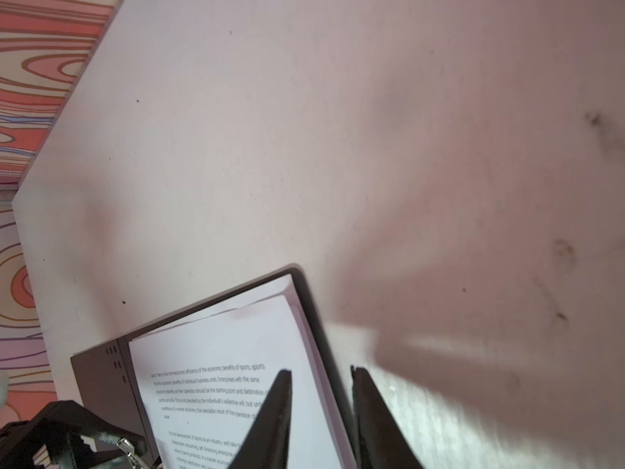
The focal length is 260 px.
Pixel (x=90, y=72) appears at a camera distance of 22 cm.
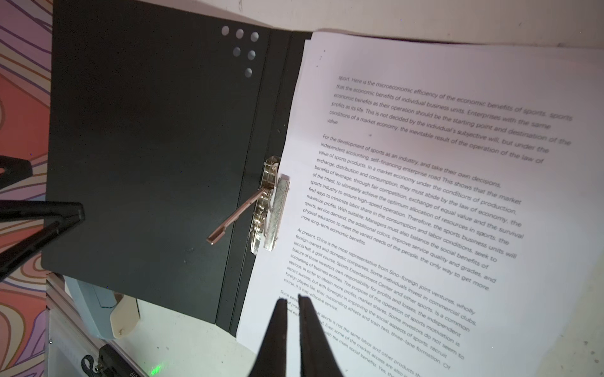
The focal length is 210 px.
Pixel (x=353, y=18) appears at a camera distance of 17 cm.
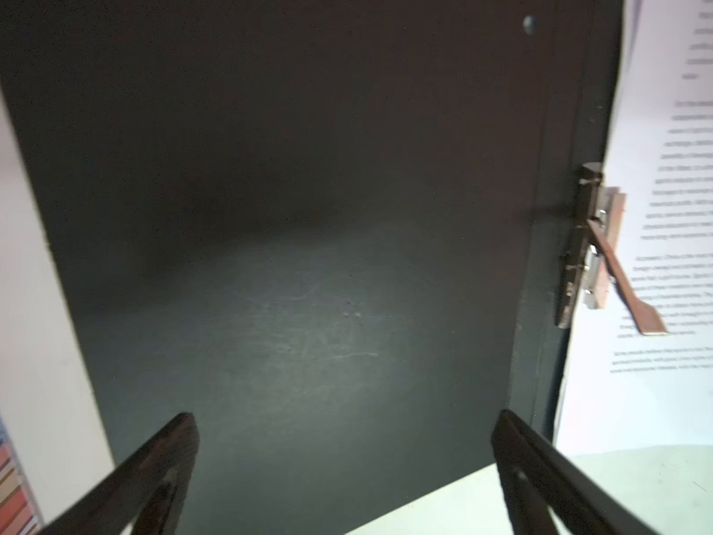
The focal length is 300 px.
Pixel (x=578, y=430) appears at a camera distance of 24 cm.
